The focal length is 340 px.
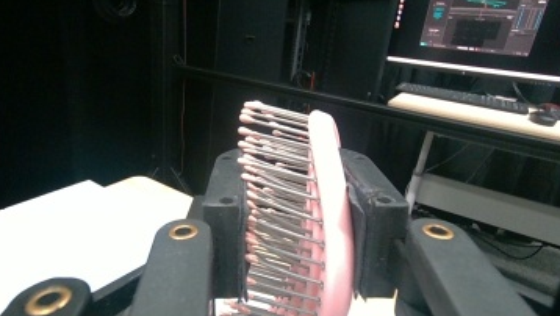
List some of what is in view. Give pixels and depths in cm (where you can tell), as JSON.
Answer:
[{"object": "pink hairbrush", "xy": [321, 226], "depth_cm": 8.9}, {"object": "white table", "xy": [25, 233], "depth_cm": 39.6}, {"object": "lit monitor", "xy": [485, 21], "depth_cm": 125.7}, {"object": "desk", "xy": [495, 119]}, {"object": "keyboard", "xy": [463, 96], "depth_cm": 128.7}, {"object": "metal bristles", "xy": [274, 202]}]

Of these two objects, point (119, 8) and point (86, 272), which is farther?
point (119, 8)

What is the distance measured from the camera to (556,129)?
0.983m

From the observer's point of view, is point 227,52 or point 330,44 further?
point 330,44

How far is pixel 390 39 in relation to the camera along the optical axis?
4.574 ft

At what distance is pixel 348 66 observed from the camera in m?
1.653

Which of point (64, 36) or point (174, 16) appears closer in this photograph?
point (64, 36)

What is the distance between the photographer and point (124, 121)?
1.316 meters

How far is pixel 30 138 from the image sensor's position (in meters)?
1.056

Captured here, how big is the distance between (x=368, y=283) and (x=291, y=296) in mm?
22

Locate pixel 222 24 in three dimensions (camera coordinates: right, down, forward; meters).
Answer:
(-0.241, -0.562, 1.411)

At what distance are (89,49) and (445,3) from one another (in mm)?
1299

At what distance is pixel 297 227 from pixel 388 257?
0.084ft

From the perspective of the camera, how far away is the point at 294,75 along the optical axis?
181.7cm

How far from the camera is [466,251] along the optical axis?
0.066 metres

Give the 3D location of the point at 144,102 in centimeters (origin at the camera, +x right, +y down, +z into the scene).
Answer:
(-55.6, -22.8, 136.3)

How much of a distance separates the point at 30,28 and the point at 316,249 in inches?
48.40

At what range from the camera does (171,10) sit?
123.2 centimetres
